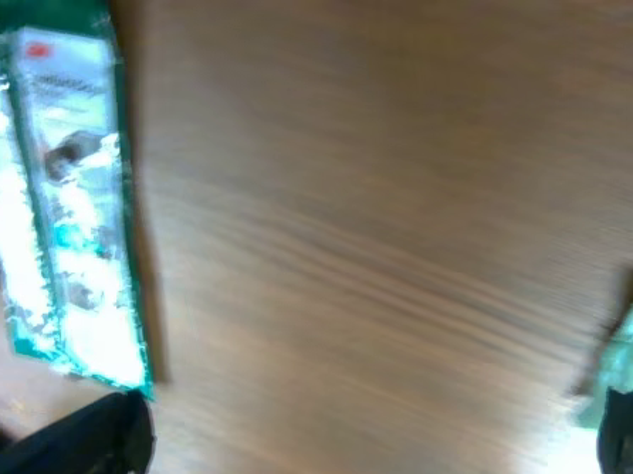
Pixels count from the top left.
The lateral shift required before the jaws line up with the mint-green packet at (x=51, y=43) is 17.7 cm left.
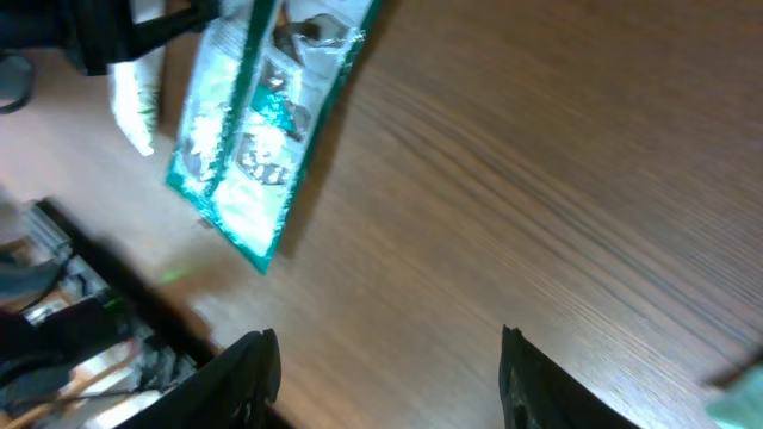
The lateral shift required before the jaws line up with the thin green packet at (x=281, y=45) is 6.6 cm left.
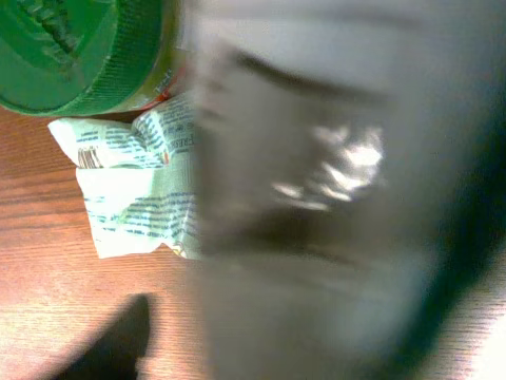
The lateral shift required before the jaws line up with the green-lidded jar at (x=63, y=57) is 4.4 cm left.
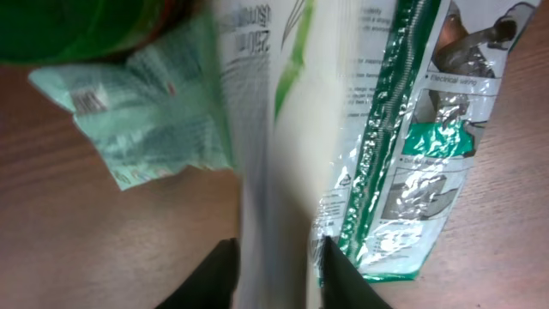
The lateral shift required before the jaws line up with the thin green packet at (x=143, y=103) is 6.5 cm left.
